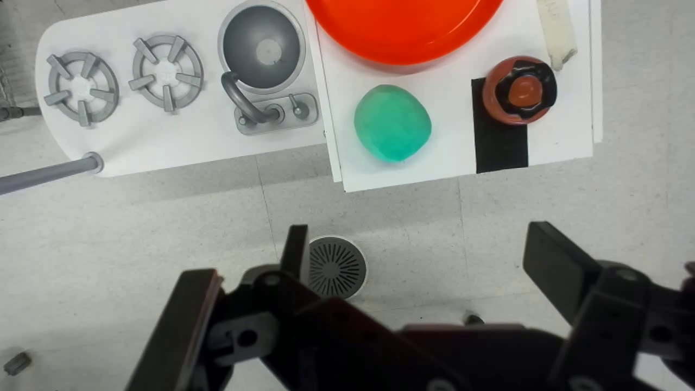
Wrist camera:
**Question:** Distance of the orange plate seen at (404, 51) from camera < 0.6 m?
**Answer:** yes

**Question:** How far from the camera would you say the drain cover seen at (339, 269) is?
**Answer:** 1.266 m

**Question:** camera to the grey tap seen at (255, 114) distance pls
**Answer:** 0.611 m

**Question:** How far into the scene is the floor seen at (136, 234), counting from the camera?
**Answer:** 1.299 m

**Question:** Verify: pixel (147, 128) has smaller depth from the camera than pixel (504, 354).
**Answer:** no

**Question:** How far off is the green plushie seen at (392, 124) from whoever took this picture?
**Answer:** 0.326 m

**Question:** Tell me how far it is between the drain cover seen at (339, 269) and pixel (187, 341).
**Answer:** 1.195 m

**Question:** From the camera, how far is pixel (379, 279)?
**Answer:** 1.299 m

